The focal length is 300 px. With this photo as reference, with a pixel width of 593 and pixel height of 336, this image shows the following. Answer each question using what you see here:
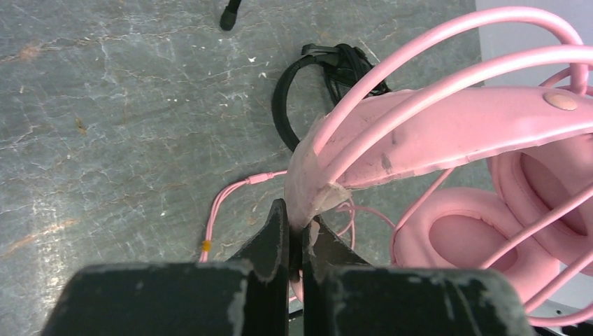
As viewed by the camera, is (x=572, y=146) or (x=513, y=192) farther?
(x=513, y=192)

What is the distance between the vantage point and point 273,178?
41.4cm

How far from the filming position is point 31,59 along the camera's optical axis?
0.289 metres

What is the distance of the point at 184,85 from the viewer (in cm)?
36.1

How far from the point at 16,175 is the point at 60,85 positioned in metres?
0.094

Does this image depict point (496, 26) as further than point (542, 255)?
Yes

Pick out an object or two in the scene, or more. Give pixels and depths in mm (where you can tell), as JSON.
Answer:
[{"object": "pink cups", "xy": [458, 238], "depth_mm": 211}, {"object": "pink headband", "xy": [391, 140]}]

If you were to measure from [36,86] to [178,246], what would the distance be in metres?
0.212

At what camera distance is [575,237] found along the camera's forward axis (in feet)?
0.570

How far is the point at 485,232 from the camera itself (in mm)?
209

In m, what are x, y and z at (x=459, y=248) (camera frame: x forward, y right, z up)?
(0.207, 0.109, -0.055)

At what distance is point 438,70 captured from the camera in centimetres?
62.7

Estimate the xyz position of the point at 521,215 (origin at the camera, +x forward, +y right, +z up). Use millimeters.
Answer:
(194, 143, -30)

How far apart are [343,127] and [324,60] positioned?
1.096 ft

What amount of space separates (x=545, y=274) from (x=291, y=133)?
0.297m

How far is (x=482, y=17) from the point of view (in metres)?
0.099

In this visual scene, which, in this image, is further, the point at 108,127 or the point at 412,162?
the point at 108,127

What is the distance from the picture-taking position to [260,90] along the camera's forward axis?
0.412 m
